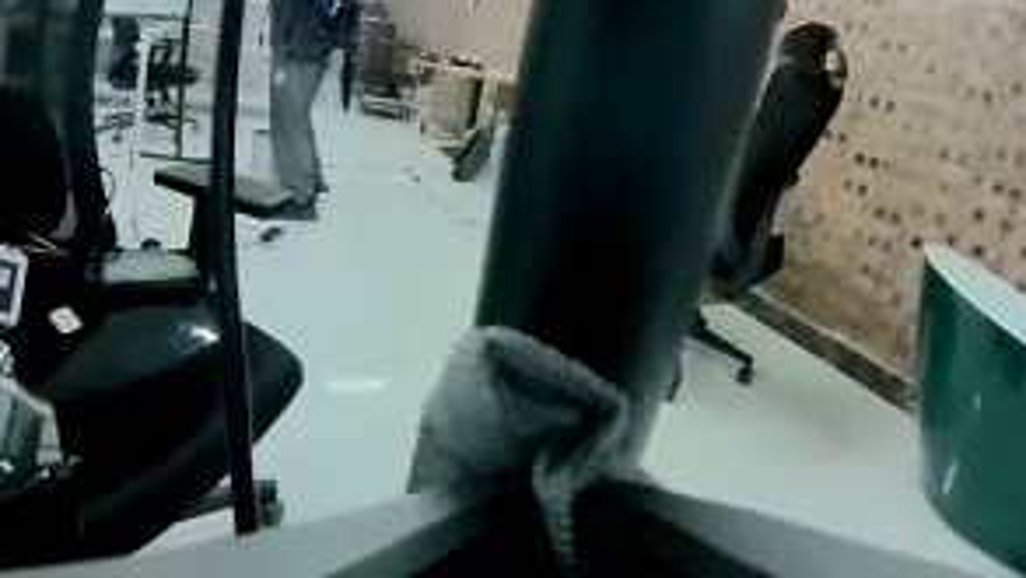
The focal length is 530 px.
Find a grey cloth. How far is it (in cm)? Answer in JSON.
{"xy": [516, 411], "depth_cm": 9.7}
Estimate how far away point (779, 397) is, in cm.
177.2
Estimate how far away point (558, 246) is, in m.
0.094
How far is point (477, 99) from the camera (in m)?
4.266
